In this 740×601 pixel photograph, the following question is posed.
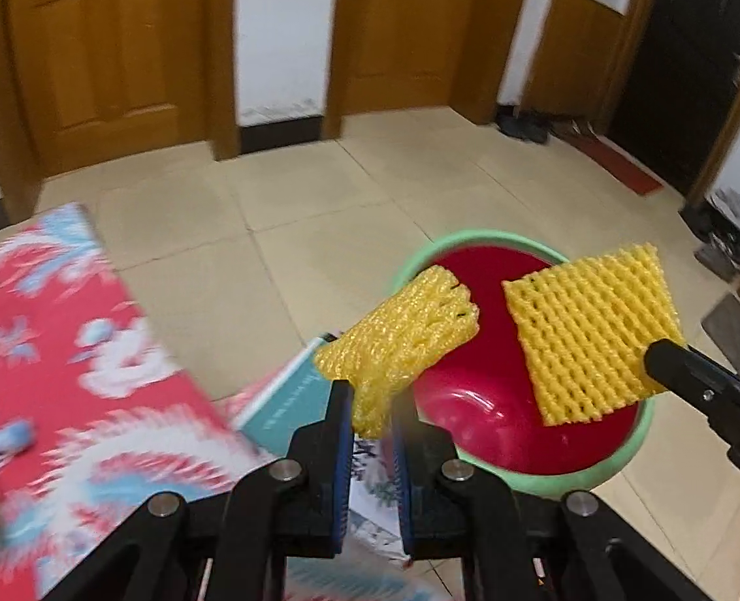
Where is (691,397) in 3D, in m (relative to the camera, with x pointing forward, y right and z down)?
(0.120, 0.129, 0.040)

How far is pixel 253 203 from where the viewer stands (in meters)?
1.251

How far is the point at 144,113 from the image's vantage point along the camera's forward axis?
1.290 m

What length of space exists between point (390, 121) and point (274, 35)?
0.781m

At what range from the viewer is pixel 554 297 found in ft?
0.573

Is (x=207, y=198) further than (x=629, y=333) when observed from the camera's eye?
Yes

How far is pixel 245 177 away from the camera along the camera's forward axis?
4.409 ft

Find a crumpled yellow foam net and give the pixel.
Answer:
(402,335)

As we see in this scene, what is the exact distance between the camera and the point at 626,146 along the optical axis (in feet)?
7.066

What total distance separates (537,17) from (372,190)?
52.34 inches

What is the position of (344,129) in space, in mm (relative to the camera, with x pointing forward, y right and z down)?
(1665, -115, -756)

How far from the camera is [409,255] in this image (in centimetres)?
116.8

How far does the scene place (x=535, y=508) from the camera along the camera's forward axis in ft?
0.223

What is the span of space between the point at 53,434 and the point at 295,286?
0.865m

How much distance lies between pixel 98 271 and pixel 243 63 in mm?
1224

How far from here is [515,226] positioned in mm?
1343

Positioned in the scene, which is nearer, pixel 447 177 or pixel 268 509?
pixel 268 509

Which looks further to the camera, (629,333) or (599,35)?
(599,35)
